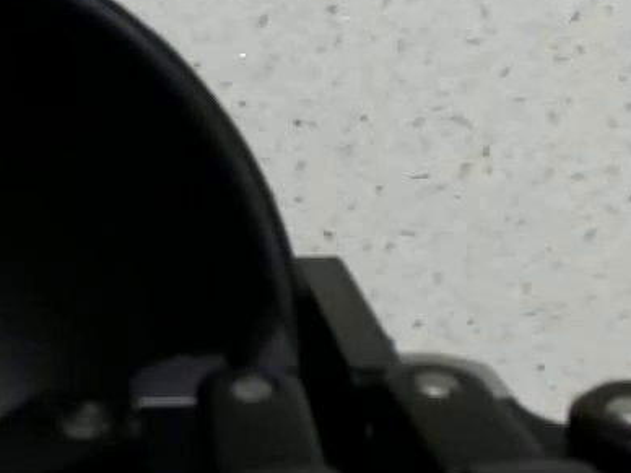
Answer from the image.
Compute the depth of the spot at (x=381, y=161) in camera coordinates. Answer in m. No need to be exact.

Approx. 0.31 m.

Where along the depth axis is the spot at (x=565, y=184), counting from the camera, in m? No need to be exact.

Approx. 0.31 m.

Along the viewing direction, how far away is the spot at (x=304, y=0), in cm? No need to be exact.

Approx. 30 cm.

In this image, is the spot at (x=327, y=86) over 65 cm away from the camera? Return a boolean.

False

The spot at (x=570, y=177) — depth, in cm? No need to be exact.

Approx. 31 cm.

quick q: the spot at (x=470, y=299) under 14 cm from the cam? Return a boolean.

False

